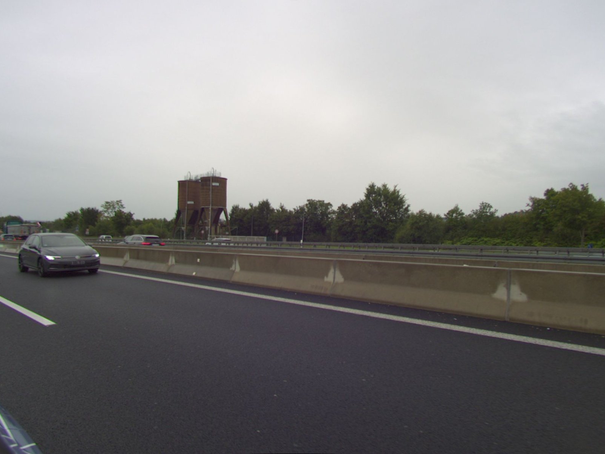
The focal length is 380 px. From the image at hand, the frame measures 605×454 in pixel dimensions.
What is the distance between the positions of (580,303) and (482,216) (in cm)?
7647

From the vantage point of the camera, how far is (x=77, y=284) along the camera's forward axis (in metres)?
10.9

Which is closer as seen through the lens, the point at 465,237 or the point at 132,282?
the point at 132,282

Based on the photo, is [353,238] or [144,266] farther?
[353,238]

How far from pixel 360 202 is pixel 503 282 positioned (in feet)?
223

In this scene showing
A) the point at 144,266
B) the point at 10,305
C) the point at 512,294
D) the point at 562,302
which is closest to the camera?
the point at 562,302

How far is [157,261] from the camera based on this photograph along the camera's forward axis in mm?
13638

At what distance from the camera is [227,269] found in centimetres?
1098

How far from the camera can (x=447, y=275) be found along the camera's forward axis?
6793 millimetres

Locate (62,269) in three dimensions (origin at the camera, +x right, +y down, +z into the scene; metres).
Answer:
(-8.72, 1.50, 13.59)

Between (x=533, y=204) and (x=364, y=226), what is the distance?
30.1 metres

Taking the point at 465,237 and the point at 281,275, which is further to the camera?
the point at 465,237

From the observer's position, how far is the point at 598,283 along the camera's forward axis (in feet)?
18.0

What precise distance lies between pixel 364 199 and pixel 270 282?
6159 centimetres

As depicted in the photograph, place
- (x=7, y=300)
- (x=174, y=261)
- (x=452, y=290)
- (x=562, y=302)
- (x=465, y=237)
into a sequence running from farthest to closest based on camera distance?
(x=465, y=237) > (x=174, y=261) > (x=7, y=300) > (x=452, y=290) > (x=562, y=302)

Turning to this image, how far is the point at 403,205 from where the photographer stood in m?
69.1

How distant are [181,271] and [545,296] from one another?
1010cm

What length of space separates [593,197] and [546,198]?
2522cm

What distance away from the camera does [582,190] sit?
43.0 m

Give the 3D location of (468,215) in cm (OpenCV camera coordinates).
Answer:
(3415, -227, 7836)

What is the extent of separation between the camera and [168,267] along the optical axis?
43.1 ft

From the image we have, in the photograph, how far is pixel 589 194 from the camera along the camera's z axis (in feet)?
137

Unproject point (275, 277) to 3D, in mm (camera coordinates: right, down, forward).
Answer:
(-698, 1257, 9667)
